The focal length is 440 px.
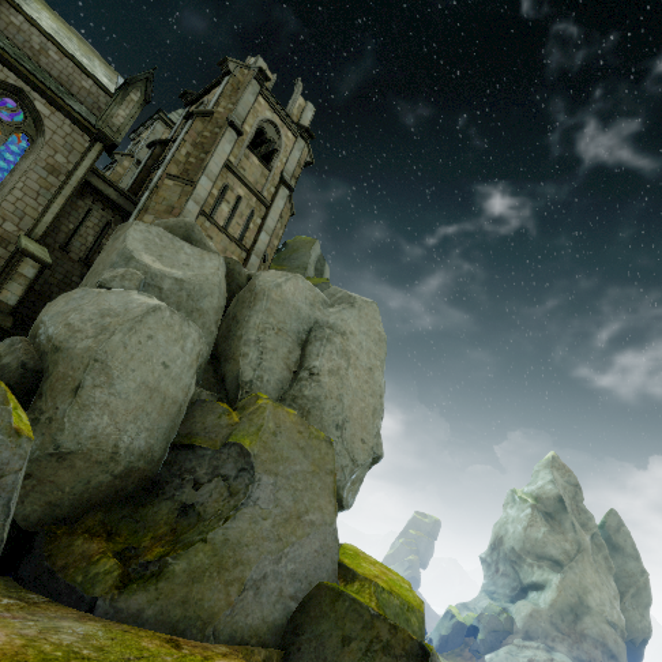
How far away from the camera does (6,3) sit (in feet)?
73.4

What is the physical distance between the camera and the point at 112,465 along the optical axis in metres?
11.4

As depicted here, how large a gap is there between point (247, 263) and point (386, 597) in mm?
17732

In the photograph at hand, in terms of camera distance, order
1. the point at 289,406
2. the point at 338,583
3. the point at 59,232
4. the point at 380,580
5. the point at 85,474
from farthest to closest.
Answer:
1. the point at 59,232
2. the point at 289,406
3. the point at 380,580
4. the point at 338,583
5. the point at 85,474

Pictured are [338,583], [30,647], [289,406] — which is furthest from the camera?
[289,406]

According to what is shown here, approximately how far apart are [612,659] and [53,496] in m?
54.8

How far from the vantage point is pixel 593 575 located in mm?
46667

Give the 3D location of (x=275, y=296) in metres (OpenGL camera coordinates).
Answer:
(-2.28, 1.40, -18.83)

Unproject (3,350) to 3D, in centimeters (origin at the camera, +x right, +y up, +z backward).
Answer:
(-883, -60, -1237)

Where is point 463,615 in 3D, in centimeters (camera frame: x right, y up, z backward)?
(1590, -3398, -4870)

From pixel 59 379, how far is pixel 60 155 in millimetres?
13653

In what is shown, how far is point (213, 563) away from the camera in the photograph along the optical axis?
33.6 ft

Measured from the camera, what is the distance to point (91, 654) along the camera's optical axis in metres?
6.68

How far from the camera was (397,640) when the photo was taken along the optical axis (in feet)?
32.2

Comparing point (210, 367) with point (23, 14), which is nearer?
point (210, 367)

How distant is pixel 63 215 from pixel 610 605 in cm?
6160

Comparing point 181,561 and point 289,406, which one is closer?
point 181,561

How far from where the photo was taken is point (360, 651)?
380 inches

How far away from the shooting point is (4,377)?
11369mm

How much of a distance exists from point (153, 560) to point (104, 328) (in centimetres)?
597

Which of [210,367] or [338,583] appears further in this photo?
[210,367]

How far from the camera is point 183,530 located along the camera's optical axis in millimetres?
11150

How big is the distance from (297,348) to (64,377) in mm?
9509
